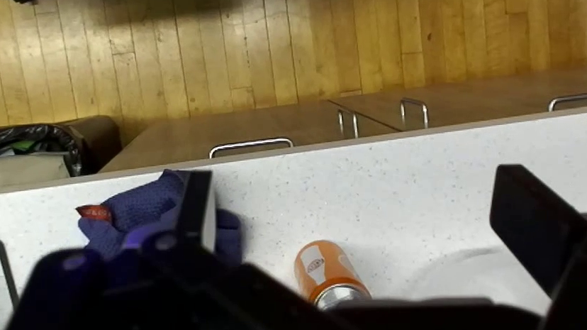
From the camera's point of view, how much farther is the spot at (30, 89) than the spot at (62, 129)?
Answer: ~0.42 m.
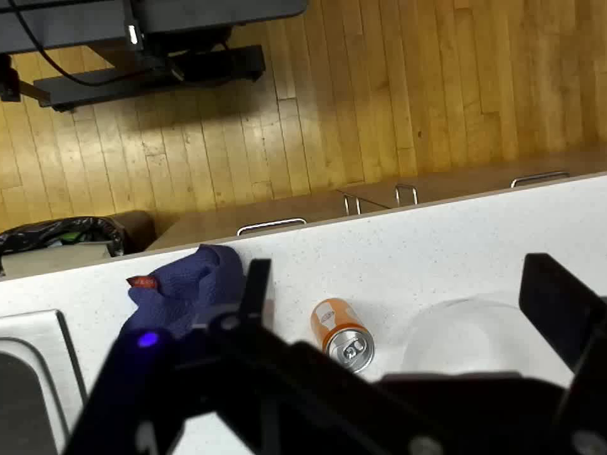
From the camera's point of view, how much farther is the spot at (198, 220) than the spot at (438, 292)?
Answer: ~0.54 m.
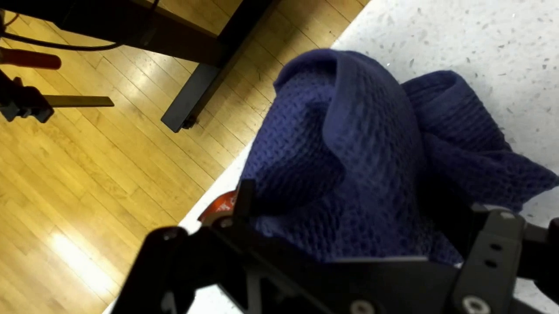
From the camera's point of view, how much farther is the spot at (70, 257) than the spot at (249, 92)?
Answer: ~0.32 m.
